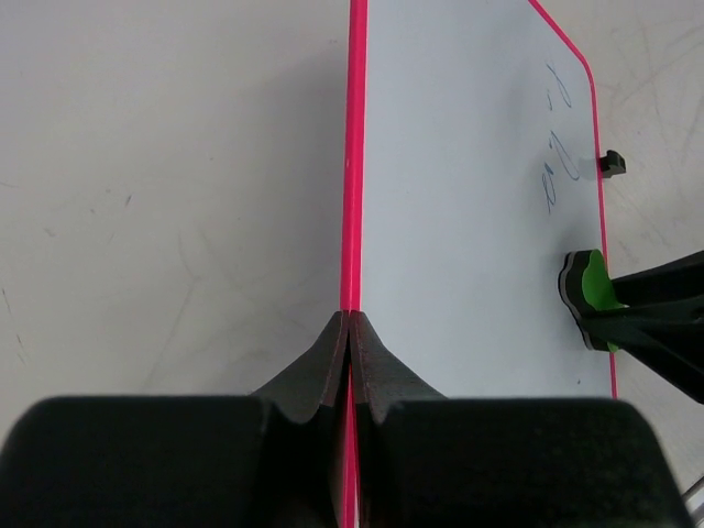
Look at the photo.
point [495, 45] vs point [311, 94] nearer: Point [495, 45]
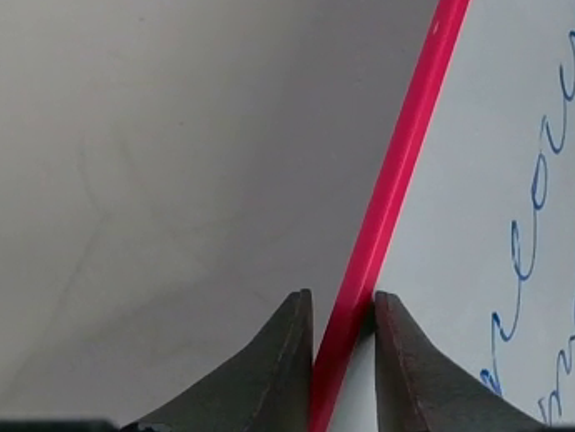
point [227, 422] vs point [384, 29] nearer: Point [227, 422]
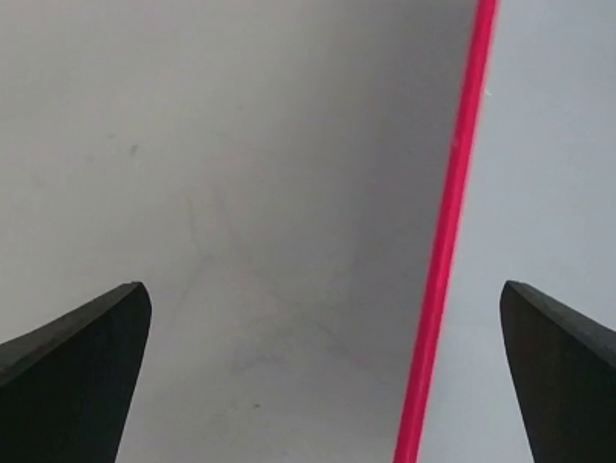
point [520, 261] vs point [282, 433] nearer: Point [520, 261]
